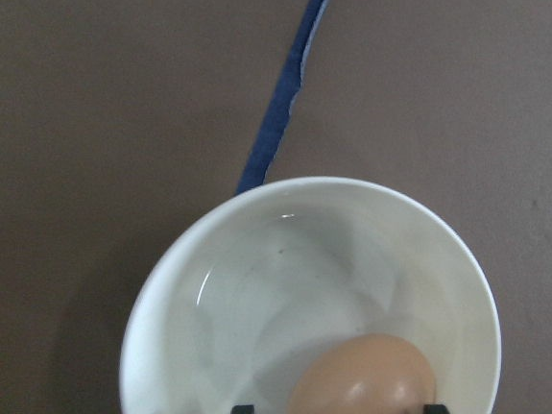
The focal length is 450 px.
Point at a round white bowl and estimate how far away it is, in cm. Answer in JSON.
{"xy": [192, 271], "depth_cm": 17.1}
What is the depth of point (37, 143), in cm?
17.0
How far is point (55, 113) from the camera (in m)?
0.17
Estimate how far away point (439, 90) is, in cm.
19.1
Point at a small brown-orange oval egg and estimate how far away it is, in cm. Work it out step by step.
Location: (364, 375)
Edge pixels: (303, 374), (434, 374)
Apparent size = 434 - 303 = 131 px
Physical size ≈ 5.3 cm
Depth = focal length * physical size / apparent size = 450 * 5.3 / 131 = 18.2 cm
